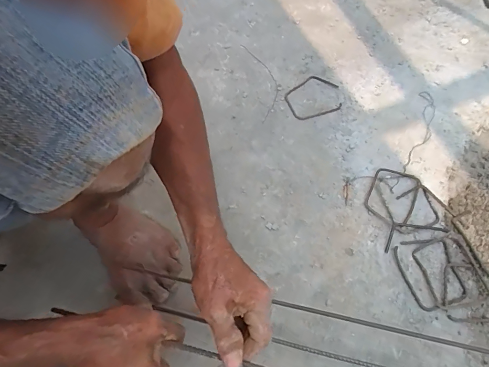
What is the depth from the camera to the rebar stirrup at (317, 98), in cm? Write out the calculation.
Edges: (291, 112), (339, 86)
Actual size across the line of sight: about 11.1 cm
Apparent size = sqrt((339 - 291)^2 + (112 - 86)^2) = 55 px
Focal length: about 330 px
Distance from the camera = focal length * actual size / apparent size = 330 * 11.1 / 55 = 66.6 cm
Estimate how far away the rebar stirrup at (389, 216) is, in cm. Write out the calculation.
Edges: (403, 172), (385, 222)
Actual size across the line of sight: about 8.7 cm
Apparent size = sqrt((403 - 385)^2 + (222 - 172)^2) = 53 px
Distance from the camera = focal length * actual size / apparent size = 330 * 8.7 / 53 = 54.2 cm
